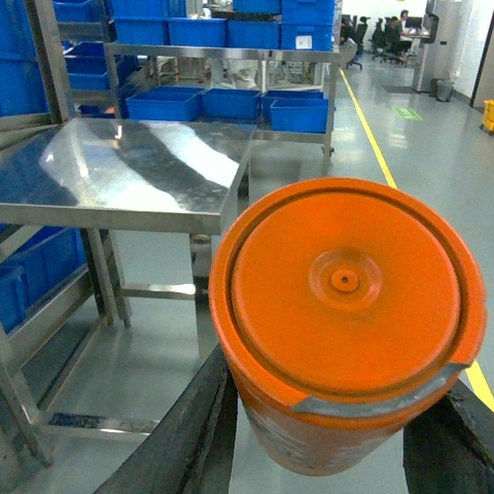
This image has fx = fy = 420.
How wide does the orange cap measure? 4.4cm.
